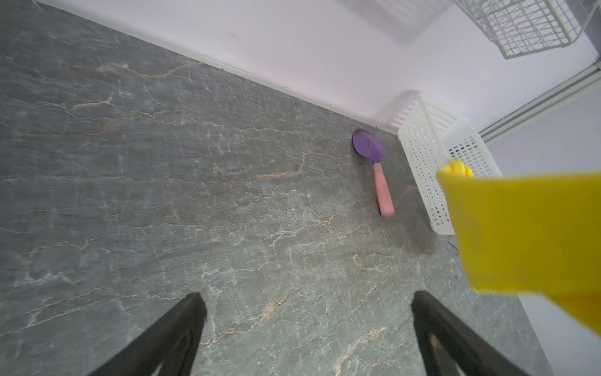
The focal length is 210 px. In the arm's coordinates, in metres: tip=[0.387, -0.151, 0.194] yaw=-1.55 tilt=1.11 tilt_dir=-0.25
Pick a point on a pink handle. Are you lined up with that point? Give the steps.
Pink handle: pixel (387, 209)
Spot straight below the gripper: (223, 320)
Gap right in the picture ~ 0.265 m
Gap up in the picture ~ 0.175 m
Picture right, in the arm's axes = (cos(yaw), sin(yaw)) = (cos(-1.55), sin(-1.55)) = (0.021, -1.000)
Picture up, in the arm's axes = (-sin(yaw), cos(yaw)) = (1.000, 0.021)
Move = gap right * picture right + gap up * picture up = 0.265 * (0.021, -1.000) + 0.175 * (1.000, 0.021) = (0.181, -0.261) m
New position = tip + move = (0.387, -0.151) + (0.181, -0.261) = (0.568, -0.412) m
Distance to move = sqrt(0.181**2 + (-0.261)**2) = 0.318 m
Lined up (within 0.02 m)? 0.318 >= 0.02, so no
